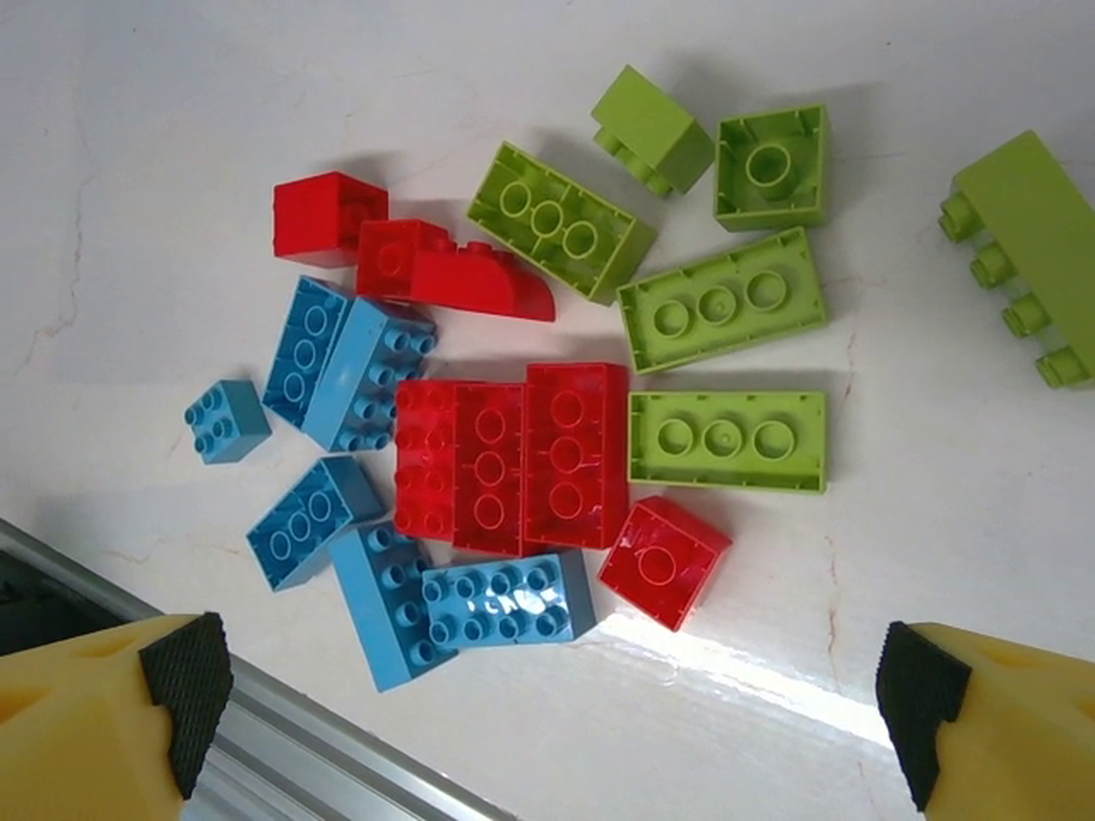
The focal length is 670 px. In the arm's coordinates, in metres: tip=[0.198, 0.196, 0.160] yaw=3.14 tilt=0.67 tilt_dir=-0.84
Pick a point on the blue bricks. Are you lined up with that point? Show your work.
Blue bricks: at (387, 613)
Going straight down, the gripper lands at: (759, 518)
Error right in the image ≈ -0.136 m
Error up in the image ≈ -0.043 m
Image right, in the arm's axes = (cos(yaw), sin(yaw)) = (cos(3.14), sin(3.14)) = (-1.000, 0.002)
Image up, in the arm's axes = (-sin(yaw), cos(yaw)) = (-0.002, -1.000)
Move = error right * image right + error up * image up = -0.136 * (-1.000, 0.002) + (-0.043) * (-0.002, -1.000) = (0.136, 0.043) m
Goal = tip + move = (0.198, 0.196) + (0.136, 0.043) = (0.334, 0.239) m
Length of the move = sqrt(0.136^2 + 0.043^2) = 0.143 m
Lined up (within 0.02 m)? 0.143 >= 0.02, so no
